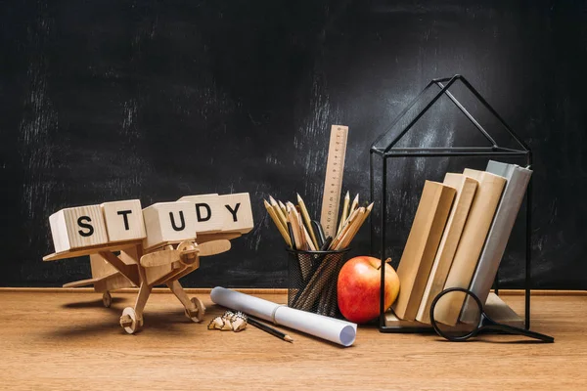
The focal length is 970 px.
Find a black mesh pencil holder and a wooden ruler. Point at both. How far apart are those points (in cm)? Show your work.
Black mesh pencil holder: pixel (314, 281), depth ≈ 124.7 cm
Wooden ruler: pixel (334, 179), depth ≈ 132.2 cm
Gap across the image ≈ 13.5 cm
Depth gap = 132.2 - 124.7 = 7.5 cm
Distance = sqrt(gap across the image^2 + depth gap^2) = sqrt(13.5^2 + 7.5^2) = 15.4 cm
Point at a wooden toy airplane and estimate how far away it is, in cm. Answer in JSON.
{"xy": [149, 243], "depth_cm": 119.6}
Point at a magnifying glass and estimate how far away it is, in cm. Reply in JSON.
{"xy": [469, 318], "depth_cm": 118.1}
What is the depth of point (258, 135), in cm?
140.9
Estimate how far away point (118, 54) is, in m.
1.41
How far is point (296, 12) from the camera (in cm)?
139.7
